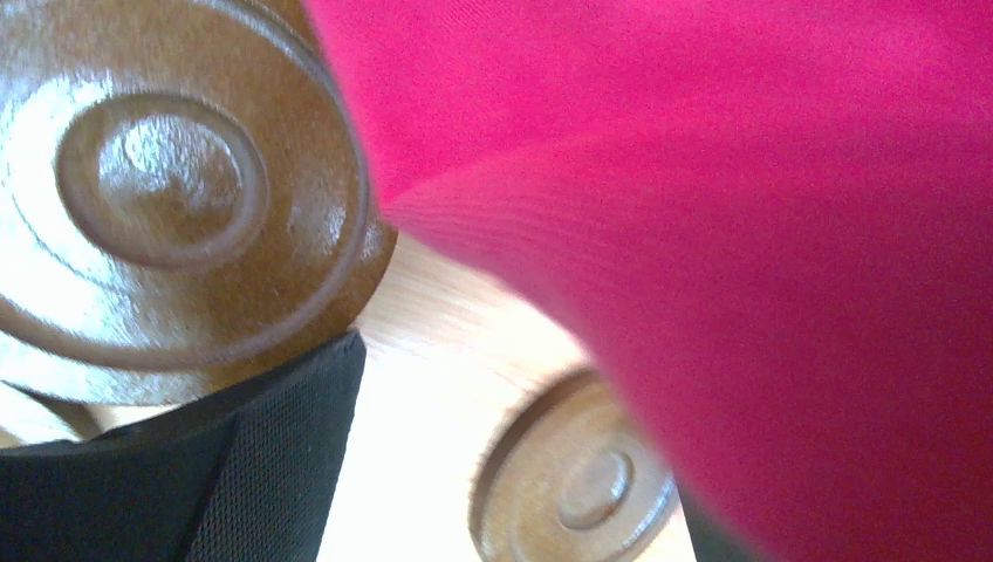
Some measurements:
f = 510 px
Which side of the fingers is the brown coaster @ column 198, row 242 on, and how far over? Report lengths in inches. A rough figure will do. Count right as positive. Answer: -3
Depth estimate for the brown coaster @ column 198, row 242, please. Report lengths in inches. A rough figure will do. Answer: 5
